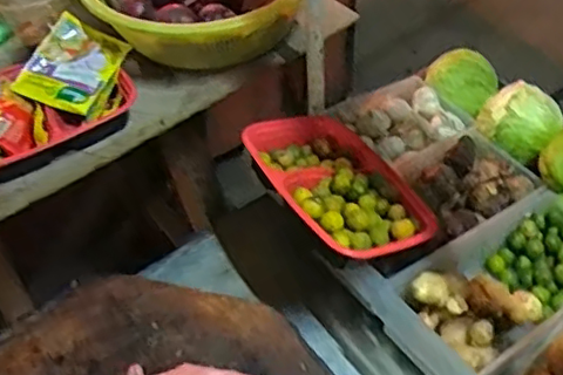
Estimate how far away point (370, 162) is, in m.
0.73
